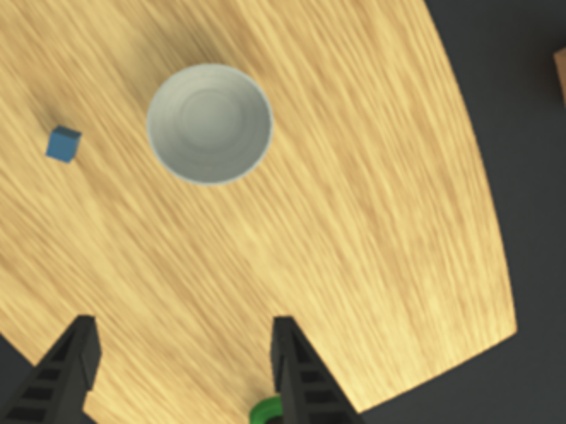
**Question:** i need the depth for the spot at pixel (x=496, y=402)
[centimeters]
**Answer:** Maybe 221.6 cm.

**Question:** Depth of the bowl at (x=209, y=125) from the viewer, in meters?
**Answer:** It's about 0.443 m away.

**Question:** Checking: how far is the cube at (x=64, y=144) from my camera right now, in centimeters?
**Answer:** It's 40.1 cm away.

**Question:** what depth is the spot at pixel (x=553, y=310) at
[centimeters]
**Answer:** Looks like 197.7 cm.

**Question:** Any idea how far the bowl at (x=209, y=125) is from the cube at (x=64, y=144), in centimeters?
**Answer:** Roughly 14.3 cm in a straight line.

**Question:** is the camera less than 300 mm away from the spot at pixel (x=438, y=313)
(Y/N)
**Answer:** N

